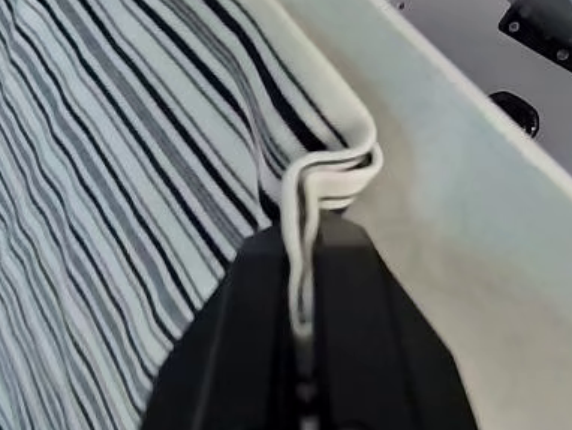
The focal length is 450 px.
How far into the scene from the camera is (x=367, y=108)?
4.19 inches

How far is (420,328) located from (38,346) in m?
0.216

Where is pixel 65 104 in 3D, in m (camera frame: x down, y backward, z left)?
(-0.048, -0.196, 0.096)

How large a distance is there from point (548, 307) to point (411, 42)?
63mm

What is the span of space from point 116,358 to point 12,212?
4.83 inches

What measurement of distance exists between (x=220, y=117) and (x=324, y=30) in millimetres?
36

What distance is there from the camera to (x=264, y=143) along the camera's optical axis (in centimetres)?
11.1

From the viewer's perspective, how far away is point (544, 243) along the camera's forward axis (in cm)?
9.2

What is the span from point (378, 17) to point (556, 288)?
0.070 metres

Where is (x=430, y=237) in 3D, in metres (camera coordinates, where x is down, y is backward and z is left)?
(0.005, -0.101, -0.032)

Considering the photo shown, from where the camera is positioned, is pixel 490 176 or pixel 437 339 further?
pixel 490 176

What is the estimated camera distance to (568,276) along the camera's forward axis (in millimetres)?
92

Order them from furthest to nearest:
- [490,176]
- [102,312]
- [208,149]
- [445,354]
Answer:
[102,312] → [208,149] → [490,176] → [445,354]

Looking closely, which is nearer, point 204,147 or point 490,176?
point 490,176

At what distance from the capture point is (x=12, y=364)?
242 millimetres

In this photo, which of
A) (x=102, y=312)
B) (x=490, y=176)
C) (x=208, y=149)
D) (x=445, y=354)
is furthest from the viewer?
(x=102, y=312)

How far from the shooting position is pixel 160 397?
0.061 m

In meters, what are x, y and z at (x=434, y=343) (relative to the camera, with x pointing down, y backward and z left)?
(0.018, -0.064, -0.021)

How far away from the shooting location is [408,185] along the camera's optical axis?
10.3 centimetres

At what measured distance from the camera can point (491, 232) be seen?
0.314 feet

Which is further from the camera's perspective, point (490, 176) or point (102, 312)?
point (102, 312)

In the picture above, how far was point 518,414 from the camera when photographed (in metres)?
0.099

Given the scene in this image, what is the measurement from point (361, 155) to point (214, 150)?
48mm
